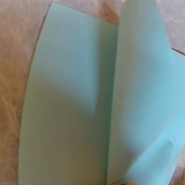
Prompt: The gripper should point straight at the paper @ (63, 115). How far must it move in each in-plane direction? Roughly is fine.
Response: left: 2 centimetres, then up: 4 centimetres

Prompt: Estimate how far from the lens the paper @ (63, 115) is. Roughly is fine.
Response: 7 centimetres

